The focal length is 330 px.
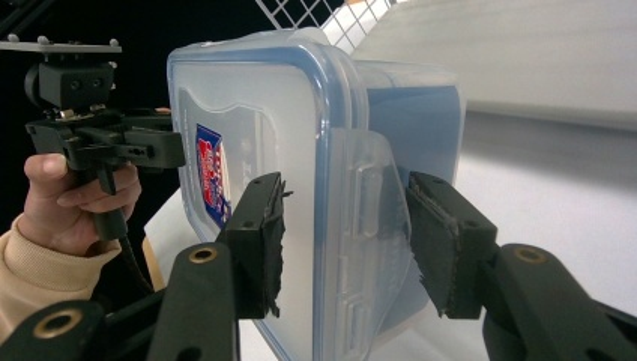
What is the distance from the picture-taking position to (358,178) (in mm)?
85

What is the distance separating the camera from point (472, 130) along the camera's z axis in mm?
240

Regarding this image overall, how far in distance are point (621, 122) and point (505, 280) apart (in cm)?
18.2

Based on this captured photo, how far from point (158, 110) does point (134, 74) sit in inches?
32.98

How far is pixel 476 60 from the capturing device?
274 millimetres

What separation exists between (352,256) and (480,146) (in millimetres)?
179

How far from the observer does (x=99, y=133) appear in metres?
0.23

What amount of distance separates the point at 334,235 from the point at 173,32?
3.687 feet

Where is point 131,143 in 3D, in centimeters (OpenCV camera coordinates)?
(-12.7, -2.5, 22.2)

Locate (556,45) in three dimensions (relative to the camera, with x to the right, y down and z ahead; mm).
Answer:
(172, -97, 234)

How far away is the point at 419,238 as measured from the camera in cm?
8.9

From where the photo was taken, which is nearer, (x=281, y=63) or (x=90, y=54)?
(x=281, y=63)

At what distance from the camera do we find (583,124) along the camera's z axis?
0.19 m

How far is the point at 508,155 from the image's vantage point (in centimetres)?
21.1

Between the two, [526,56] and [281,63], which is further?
[526,56]

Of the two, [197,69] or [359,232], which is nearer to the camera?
[359,232]

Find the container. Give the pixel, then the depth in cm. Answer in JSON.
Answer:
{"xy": [247, 136], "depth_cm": 16.1}

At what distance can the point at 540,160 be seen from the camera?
19.7 cm
